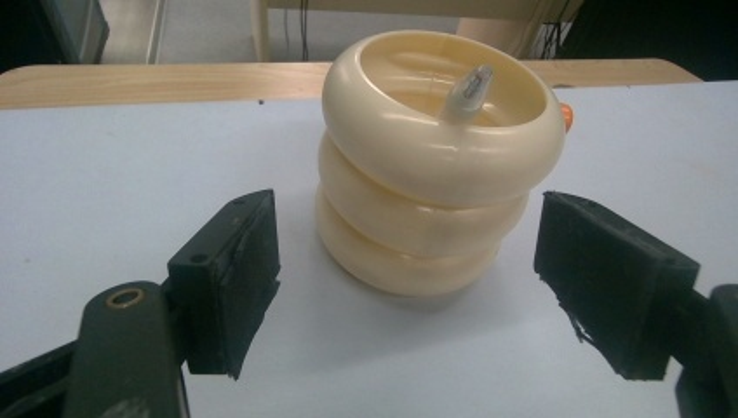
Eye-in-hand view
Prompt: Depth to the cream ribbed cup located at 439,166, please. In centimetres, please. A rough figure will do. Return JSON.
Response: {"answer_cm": 13}

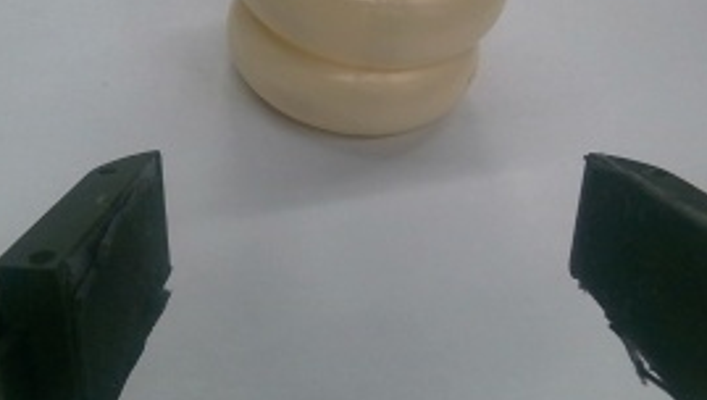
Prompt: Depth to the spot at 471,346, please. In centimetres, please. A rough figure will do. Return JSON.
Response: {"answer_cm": 17}

